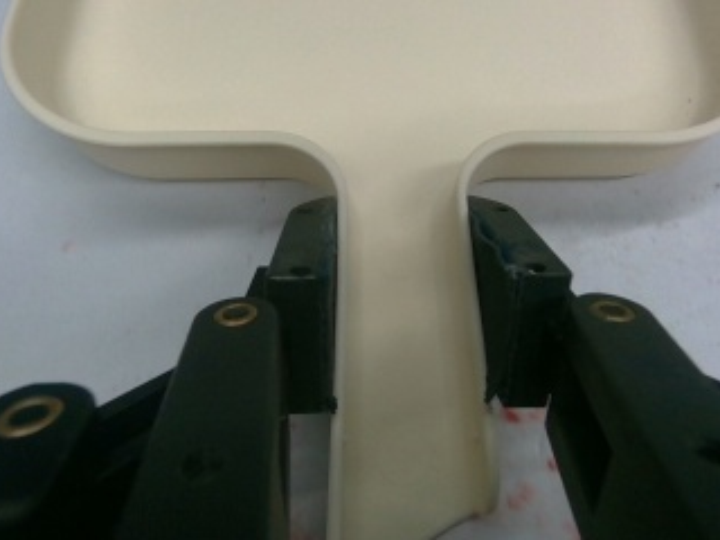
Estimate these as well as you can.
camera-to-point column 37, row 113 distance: 0.095m
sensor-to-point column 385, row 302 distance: 0.100m
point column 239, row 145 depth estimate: 0.094m
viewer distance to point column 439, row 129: 0.114m
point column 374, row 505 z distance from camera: 0.088m
